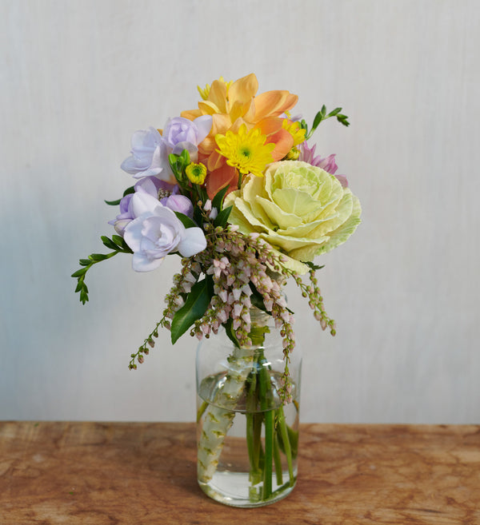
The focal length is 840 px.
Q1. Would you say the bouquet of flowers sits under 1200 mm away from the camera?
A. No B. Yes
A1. B. Yes

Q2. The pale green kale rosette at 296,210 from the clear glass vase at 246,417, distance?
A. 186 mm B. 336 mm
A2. A. 186 mm

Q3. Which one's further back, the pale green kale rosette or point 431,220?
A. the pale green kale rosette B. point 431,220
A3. B. point 431,220

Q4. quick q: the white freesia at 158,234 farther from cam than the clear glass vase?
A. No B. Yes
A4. A. No

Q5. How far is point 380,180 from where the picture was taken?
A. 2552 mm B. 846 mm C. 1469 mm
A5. B. 846 mm

